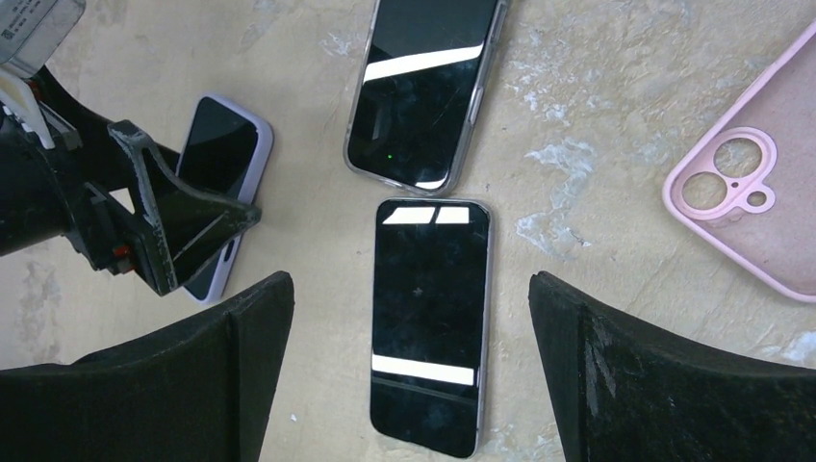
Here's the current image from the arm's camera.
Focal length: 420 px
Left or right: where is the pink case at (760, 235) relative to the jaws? right
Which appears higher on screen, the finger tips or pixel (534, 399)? the finger tips
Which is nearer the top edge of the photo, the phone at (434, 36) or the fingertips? the phone at (434, 36)
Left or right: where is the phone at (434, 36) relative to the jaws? right
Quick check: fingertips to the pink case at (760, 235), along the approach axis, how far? about 1.1in
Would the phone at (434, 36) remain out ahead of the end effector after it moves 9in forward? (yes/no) no
